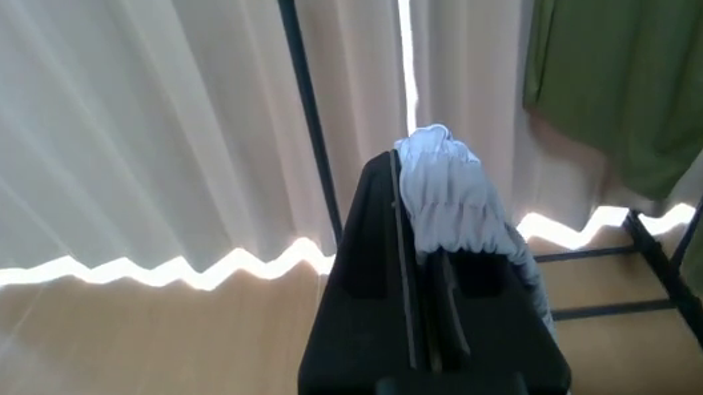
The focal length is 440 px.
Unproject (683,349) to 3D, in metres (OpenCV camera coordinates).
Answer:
(0.701, 0.321, 0.887)

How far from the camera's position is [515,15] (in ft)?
2.563

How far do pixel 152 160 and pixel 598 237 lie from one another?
1129mm

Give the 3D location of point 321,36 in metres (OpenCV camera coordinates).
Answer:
(-0.057, -0.305, 0.820)

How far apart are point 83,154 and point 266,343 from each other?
24.33 inches

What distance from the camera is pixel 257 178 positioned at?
107.0 cm

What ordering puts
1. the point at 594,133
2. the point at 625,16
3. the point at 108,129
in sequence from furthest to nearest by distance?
1. the point at 108,129
2. the point at 594,133
3. the point at 625,16

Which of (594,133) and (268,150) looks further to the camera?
(268,150)

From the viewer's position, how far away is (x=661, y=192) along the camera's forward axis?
2.284ft

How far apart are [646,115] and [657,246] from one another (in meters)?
0.534

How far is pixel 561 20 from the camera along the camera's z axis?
2.428ft

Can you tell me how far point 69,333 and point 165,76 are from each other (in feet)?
2.488

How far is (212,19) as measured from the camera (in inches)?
31.61

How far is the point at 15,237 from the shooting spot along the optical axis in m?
1.251

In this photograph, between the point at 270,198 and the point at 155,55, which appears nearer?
the point at 155,55

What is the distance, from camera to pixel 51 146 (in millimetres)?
1028

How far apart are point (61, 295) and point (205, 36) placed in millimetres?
909

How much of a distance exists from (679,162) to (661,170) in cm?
3.2

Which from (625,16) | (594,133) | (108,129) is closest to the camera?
(625,16)

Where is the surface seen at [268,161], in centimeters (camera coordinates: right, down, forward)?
(-19.7, -8.6, 104.2)

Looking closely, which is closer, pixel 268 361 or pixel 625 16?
pixel 625 16

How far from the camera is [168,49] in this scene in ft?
2.791

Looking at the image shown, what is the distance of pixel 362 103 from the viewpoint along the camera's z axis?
36.62 inches
